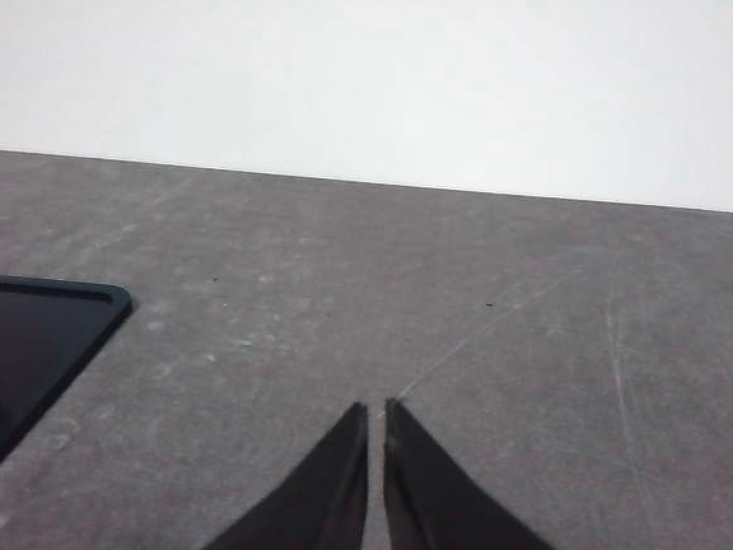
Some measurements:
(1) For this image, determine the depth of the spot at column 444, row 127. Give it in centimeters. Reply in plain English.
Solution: Roughly 69.2 cm.
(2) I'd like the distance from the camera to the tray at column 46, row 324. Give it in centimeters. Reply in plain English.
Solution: I'd say 39.8 cm.
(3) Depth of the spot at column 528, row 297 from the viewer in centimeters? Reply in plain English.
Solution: I'd say 48.4 cm.
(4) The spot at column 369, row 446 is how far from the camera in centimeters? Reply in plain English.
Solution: About 31.5 cm.
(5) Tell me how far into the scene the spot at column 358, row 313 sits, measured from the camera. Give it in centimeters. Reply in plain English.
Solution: 44.1 cm.
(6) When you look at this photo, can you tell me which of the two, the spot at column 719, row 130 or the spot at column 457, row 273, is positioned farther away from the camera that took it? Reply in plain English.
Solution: Farther: the spot at column 719, row 130
